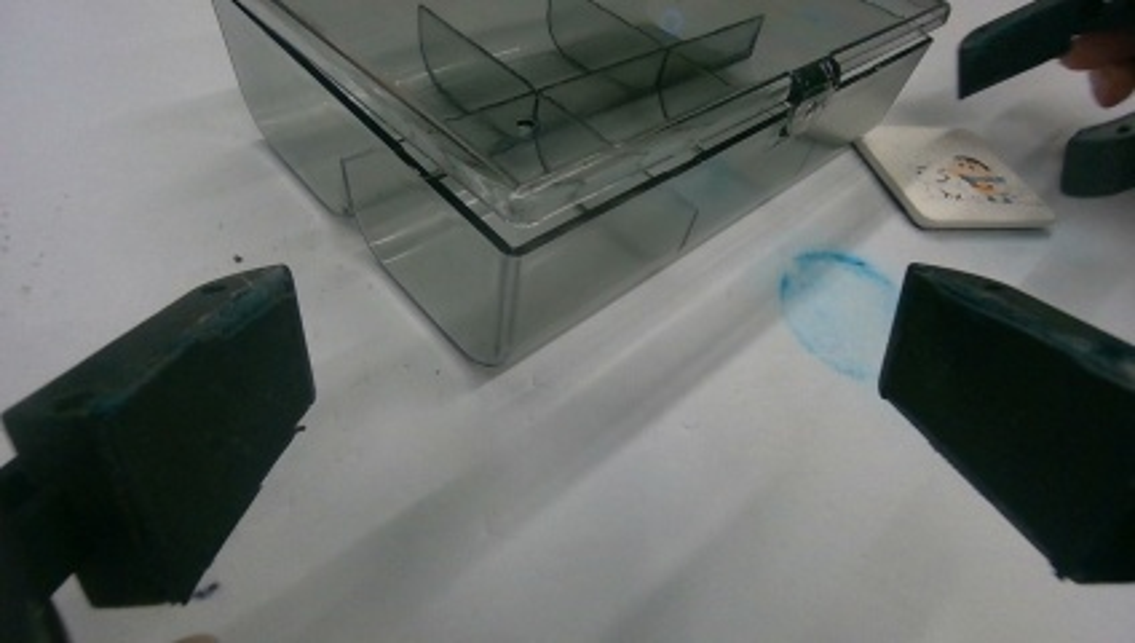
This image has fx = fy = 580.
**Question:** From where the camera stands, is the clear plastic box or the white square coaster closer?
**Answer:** clear plastic box

